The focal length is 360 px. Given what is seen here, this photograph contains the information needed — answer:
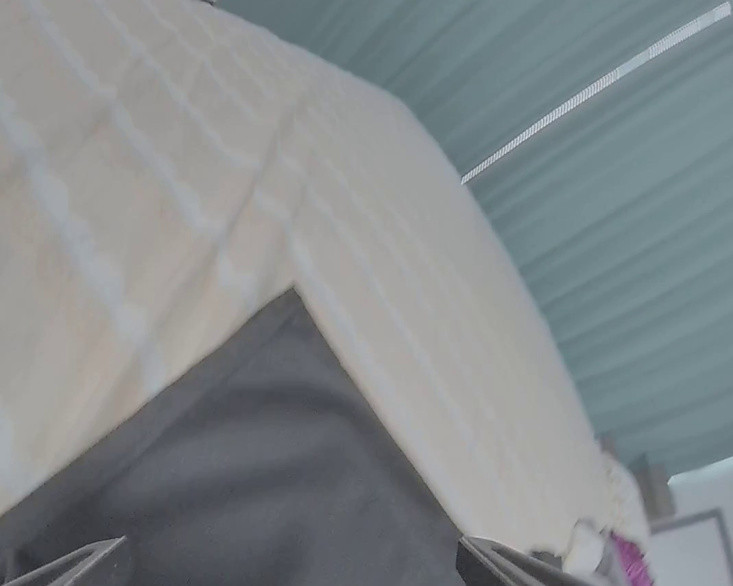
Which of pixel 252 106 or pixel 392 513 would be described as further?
pixel 252 106

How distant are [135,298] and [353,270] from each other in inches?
7.84

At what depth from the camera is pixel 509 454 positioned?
420mm

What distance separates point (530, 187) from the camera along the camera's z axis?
142.1cm

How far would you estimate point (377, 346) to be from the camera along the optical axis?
0.961 feet

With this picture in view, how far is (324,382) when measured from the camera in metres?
0.209

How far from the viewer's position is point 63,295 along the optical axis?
123 millimetres

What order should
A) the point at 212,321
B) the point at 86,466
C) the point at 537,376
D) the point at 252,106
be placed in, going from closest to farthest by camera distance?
1. the point at 86,466
2. the point at 212,321
3. the point at 252,106
4. the point at 537,376

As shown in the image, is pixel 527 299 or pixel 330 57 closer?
pixel 527 299

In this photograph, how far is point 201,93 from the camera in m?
0.299

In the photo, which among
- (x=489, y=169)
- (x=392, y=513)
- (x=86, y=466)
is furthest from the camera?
(x=489, y=169)

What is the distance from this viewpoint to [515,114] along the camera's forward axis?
1.372 m

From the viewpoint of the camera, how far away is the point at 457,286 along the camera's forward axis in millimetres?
543

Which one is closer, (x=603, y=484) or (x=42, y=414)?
(x=42, y=414)

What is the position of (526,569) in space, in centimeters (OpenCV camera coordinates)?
(4.1, 6.1, 6.5)

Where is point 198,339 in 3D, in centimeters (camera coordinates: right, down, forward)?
(-8.4, 2.1, 16.6)

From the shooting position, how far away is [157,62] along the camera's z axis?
27.8 cm

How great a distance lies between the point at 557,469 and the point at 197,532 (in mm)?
682

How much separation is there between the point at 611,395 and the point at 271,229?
1.801m

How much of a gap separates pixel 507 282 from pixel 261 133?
30.10 inches

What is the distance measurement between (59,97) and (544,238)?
5.174 ft

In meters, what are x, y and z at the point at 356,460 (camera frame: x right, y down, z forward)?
(-0.003, 0.100, 0.200)

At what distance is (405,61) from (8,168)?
66.51 inches
